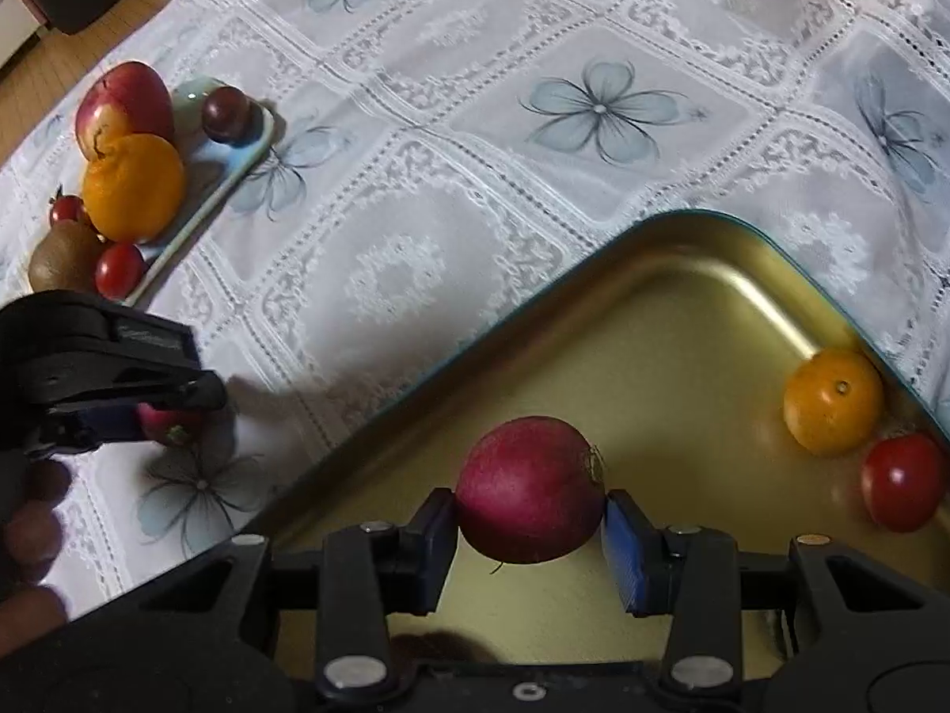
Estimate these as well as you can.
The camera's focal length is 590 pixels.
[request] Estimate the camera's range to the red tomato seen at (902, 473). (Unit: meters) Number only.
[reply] 0.171
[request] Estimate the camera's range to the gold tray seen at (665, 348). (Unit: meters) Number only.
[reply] 0.221
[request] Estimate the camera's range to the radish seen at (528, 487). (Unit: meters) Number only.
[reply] 0.123
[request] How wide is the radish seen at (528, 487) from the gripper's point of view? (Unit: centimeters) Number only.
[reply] 3.3
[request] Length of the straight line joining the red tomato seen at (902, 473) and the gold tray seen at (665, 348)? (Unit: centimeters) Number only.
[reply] 10.1
